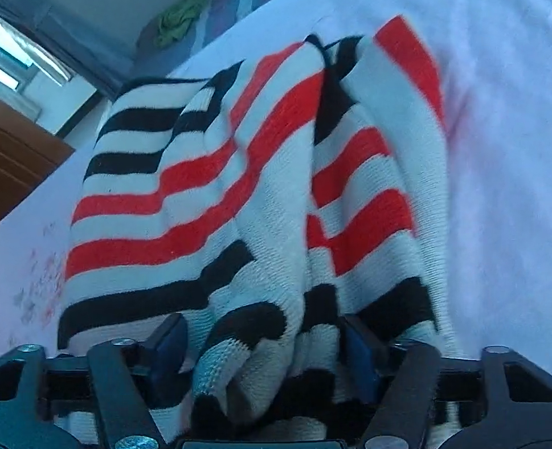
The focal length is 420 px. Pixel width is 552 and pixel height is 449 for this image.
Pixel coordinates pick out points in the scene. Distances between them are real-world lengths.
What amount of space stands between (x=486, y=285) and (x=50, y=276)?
0.42 meters

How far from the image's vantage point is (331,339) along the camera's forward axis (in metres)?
0.12

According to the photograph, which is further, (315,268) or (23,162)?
(23,162)

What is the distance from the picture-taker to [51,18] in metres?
1.53

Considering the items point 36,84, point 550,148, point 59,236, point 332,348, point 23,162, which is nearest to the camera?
point 332,348

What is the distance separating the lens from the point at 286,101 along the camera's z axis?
0.631 ft

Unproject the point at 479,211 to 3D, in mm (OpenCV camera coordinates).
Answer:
(83, -5, 158)

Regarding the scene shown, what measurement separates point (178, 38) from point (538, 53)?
1423 mm

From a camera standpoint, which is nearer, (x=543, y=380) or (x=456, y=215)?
(x=543, y=380)

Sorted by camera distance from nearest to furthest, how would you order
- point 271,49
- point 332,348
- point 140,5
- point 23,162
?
point 332,348 → point 271,49 → point 140,5 → point 23,162

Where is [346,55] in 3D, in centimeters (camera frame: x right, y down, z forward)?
(4.0, -9.6, 22.6)

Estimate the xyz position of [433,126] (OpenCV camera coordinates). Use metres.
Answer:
(0.069, -0.043, 0.173)

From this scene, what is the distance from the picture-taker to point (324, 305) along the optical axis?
0.15 m

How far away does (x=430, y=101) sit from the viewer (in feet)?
0.59

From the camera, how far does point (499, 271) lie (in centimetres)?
14.2

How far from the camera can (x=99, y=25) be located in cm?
171.0

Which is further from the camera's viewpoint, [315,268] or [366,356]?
[315,268]

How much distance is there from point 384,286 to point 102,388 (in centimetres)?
9.4

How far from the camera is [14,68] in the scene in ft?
11.12

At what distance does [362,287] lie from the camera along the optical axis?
0.14m

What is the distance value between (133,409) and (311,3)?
33.5 centimetres

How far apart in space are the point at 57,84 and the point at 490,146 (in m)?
4.17

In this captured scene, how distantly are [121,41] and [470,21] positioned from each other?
6.396 feet
